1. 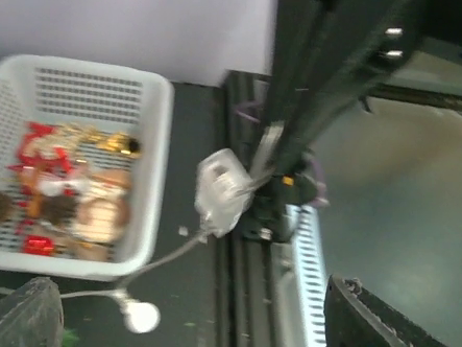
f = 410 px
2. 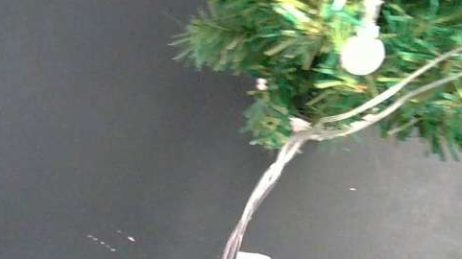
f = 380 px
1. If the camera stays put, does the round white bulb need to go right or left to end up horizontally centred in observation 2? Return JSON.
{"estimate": "left"}
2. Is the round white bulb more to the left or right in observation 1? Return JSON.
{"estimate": "left"}
